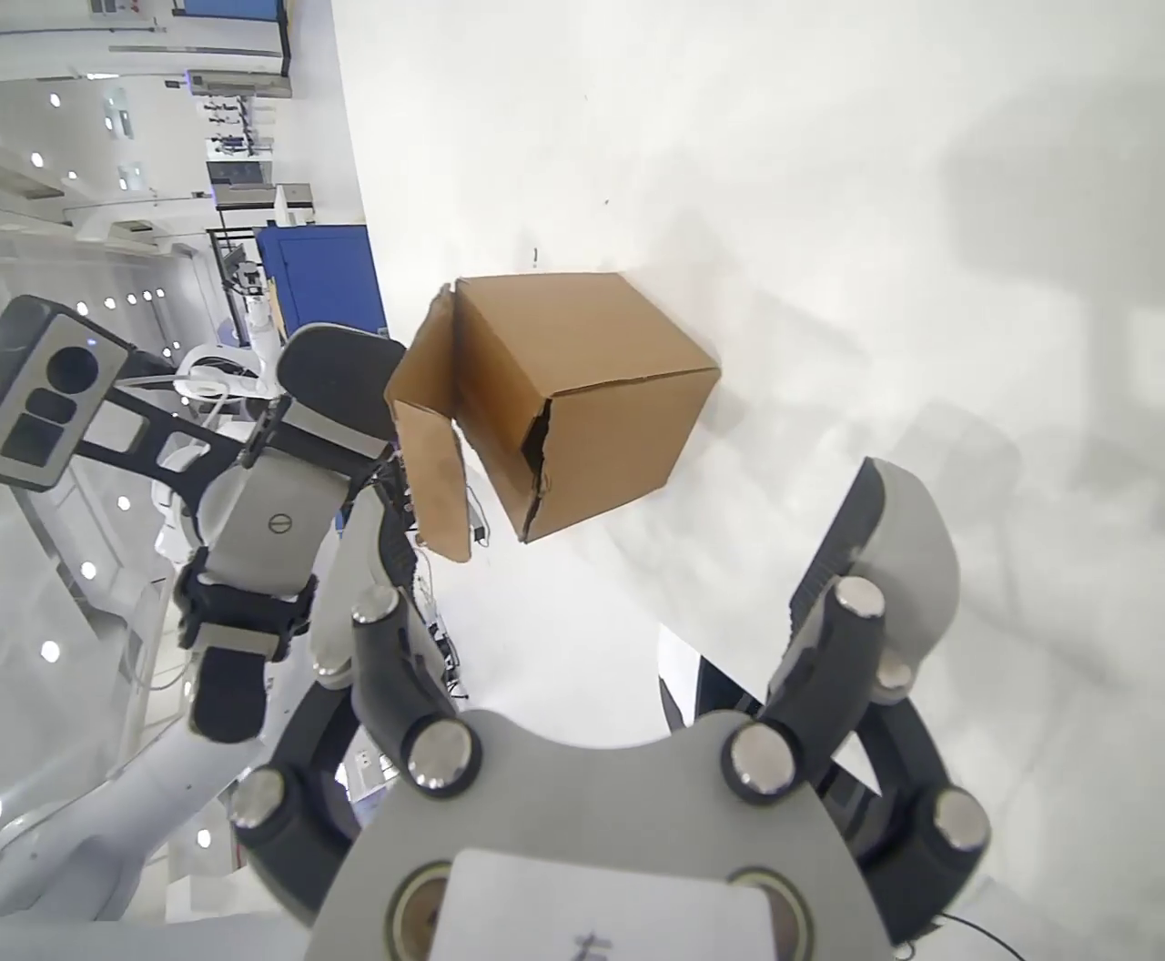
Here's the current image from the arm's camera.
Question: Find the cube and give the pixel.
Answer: (582,400)

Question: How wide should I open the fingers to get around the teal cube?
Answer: Teal cube not visible.

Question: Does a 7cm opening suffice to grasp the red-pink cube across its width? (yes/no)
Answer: No red-pink cube visible.

